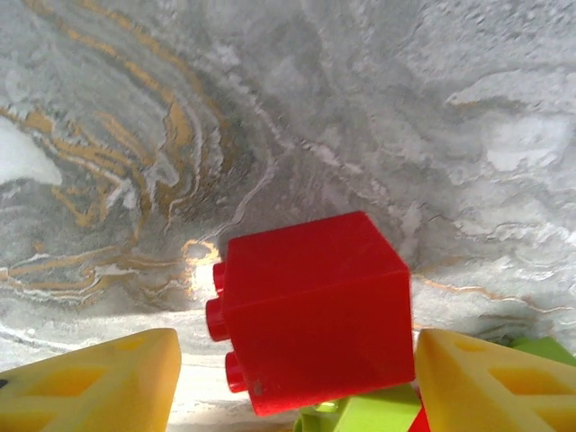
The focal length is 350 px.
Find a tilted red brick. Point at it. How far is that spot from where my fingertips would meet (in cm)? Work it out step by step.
Where the fingertips would meet: pixel (297, 349), depth: about 9.3 cm
Tilted red brick: pixel (310, 310), depth: about 6.7 cm
Ahead = object depth - fingertip depth = 6.7 - 9.3 = -2.6 cm
Right of the fingertips: about 0.2 cm
Down from the fingertips: about -1.7 cm
Total distance = sqrt(ahead^2 + right^2 + down^2) = sqrt((-2.6)^2 + 0.2^2 + (-1.7)^2) = 3.1 cm
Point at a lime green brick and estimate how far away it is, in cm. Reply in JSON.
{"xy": [373, 416], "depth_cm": 8.3}
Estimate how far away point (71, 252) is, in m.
0.093
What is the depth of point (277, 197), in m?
0.094
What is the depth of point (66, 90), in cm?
7.9
